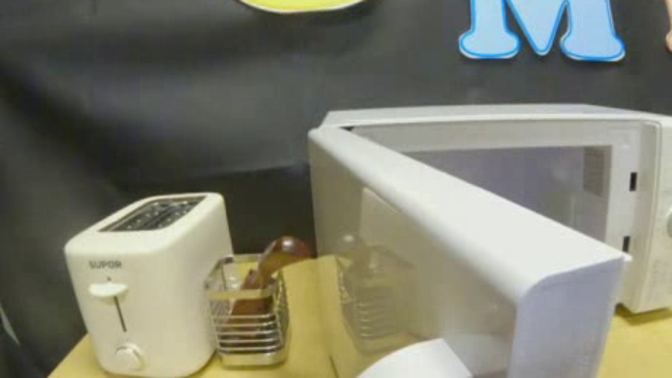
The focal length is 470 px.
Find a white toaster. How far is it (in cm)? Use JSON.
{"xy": [139, 259], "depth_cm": 39.8}
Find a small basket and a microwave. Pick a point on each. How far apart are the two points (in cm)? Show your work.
Small basket: pixel (249, 314), depth ≈ 46.9 cm
Microwave: pixel (592, 164), depth ≈ 49.1 cm
Difference across the image ≈ 42.9 cm
Depth difference = 49.1 - 46.9 = 2.2 cm
Total distance = √(difference across the image² + depth difference²) = √(42.9² + 2.2²) = 43.0 cm
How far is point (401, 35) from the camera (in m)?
0.738
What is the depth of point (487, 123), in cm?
40.0
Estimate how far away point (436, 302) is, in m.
0.134
